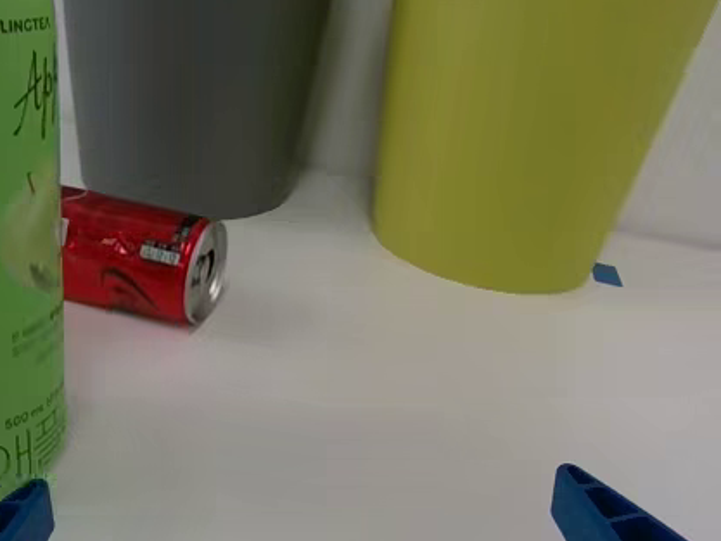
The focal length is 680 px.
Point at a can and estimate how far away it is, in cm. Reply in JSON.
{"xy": [106, 253], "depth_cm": 31.8}
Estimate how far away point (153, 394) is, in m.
0.286
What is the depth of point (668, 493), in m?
0.273
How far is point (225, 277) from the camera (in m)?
0.392
